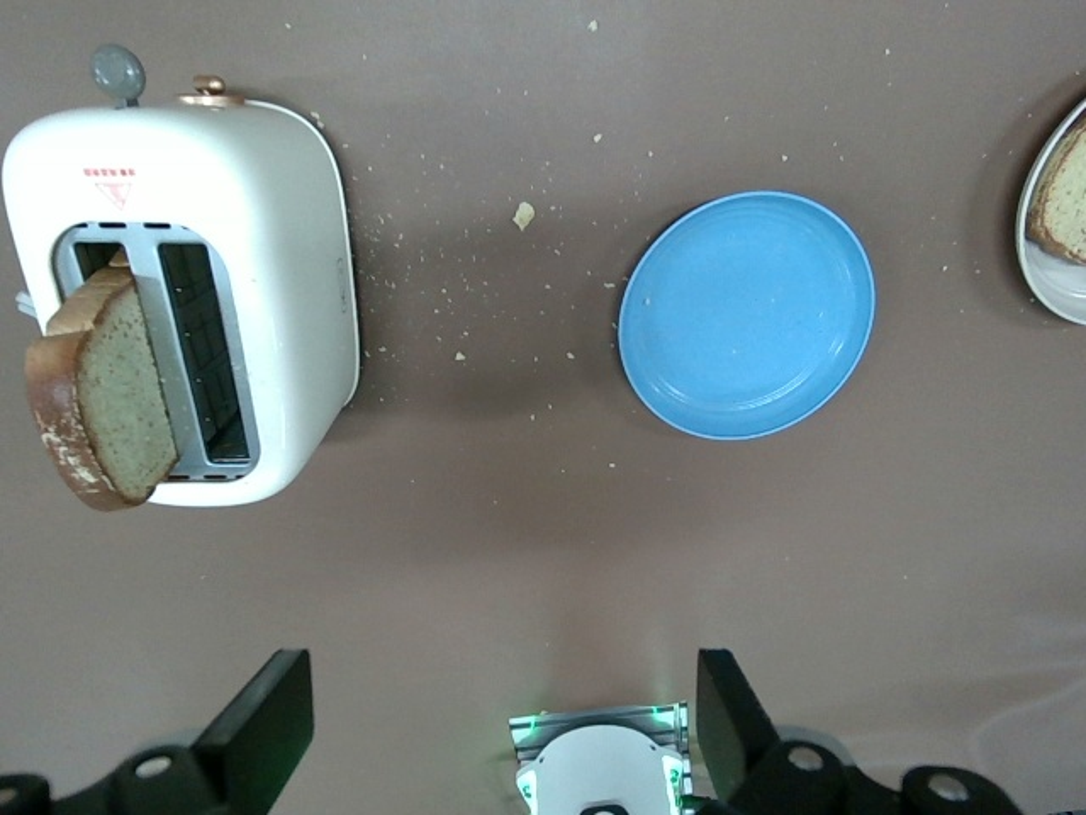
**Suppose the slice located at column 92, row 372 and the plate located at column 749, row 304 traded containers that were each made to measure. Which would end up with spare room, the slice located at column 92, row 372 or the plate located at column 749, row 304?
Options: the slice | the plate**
the slice

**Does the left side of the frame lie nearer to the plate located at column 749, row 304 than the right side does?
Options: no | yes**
no

